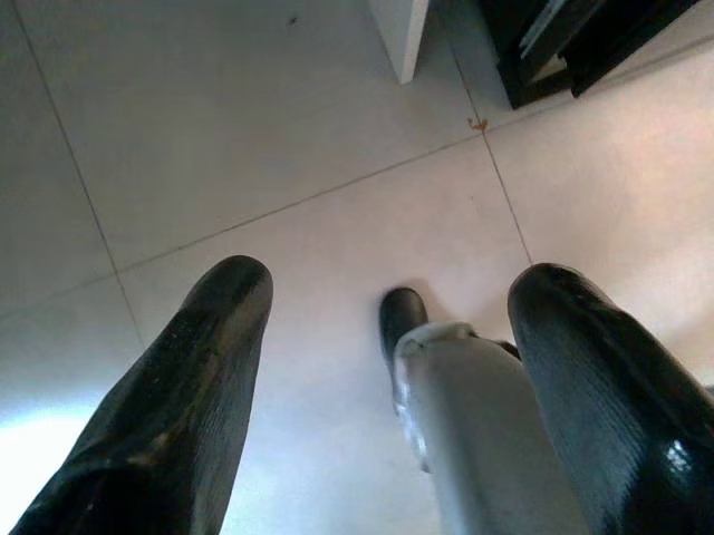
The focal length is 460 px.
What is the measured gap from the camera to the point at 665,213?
2.047 ft

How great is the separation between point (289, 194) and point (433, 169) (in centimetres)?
20.3

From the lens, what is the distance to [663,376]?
0.205 ft

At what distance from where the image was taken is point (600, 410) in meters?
0.07

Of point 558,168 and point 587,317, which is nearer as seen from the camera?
point 587,317

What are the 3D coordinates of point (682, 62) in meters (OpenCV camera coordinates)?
(0.434, -0.276, 0.613)

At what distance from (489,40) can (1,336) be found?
821 mm

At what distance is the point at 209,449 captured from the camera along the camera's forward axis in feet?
0.21

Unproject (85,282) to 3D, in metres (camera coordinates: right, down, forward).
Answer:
(-0.401, 0.023, 0.658)

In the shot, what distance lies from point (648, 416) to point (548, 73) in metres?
0.66

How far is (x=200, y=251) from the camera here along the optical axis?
0.65 meters

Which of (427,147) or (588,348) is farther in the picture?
(427,147)

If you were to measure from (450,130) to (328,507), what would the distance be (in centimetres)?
56.3

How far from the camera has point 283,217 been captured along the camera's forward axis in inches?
25.21

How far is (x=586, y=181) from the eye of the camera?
2.055 feet

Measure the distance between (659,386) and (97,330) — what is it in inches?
29.03

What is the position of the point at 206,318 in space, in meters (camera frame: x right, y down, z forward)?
(-0.025, 0.008, 0.073)

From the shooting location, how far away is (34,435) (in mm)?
669

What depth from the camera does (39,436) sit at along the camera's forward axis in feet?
2.19

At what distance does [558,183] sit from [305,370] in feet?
1.45
